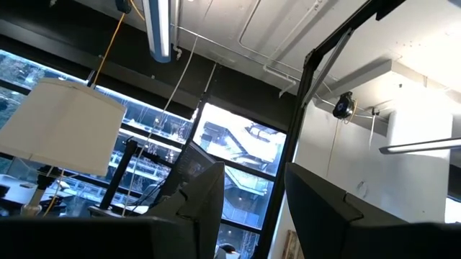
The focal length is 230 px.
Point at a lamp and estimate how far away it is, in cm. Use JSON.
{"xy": [60, 132], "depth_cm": 53.4}
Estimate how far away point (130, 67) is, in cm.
340.9
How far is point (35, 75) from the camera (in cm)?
318.9
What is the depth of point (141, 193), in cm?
314.4
